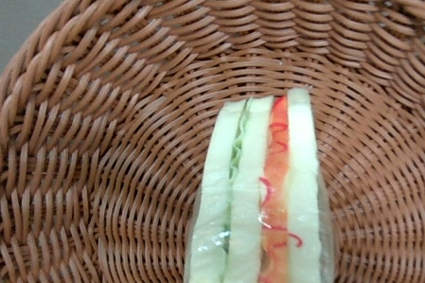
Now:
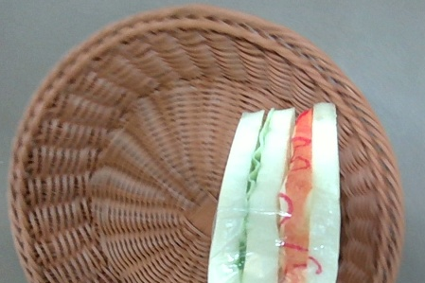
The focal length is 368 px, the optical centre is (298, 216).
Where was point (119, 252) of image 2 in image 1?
[121, 268]
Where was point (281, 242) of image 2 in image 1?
moved
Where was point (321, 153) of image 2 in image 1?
moved
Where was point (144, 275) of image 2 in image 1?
out of view
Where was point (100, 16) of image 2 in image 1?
out of view
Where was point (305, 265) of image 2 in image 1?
moved
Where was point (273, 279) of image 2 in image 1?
moved
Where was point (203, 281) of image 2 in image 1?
out of view
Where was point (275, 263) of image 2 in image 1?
moved
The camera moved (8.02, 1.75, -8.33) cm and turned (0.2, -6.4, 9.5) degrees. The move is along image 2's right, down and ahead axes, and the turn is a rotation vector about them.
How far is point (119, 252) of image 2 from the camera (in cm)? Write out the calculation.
In image 1: (121, 268)
Lens distortion: small
Corrected for the turn = (121, 268) rotated by (-0.2, 6.4, -9.5) degrees = (179, 291)
Shift in x = 179 - 119 = 60 px
Pixels from centre = 179 - 298 = -119 px
Depth = (focal length * move right - pixels from centre * move ahead) / shift = (368 * 8.02 - (-119) * (-8.33)) / 60 = (2951.36 - 991.27) / 60 = 1960.09 / 60 = 32.7 cm
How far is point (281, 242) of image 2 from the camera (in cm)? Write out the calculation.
In image 1: it moved, so can't triangulate
Depth: about 14.6 cm
